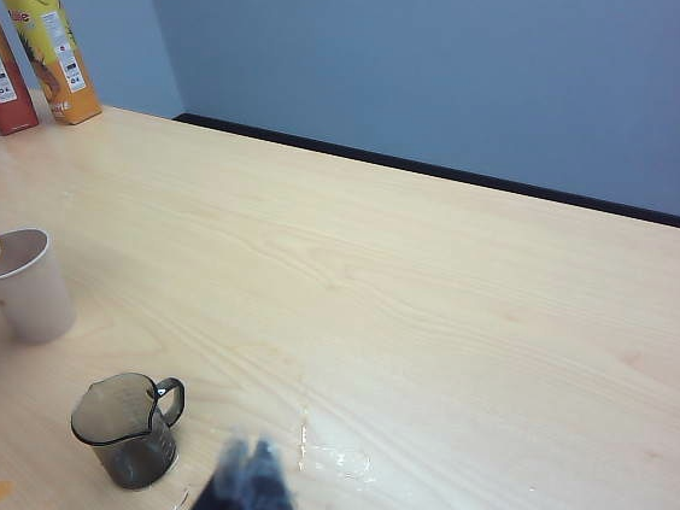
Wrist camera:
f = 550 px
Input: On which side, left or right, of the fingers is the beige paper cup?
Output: left
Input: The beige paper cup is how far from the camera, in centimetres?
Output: 47.9
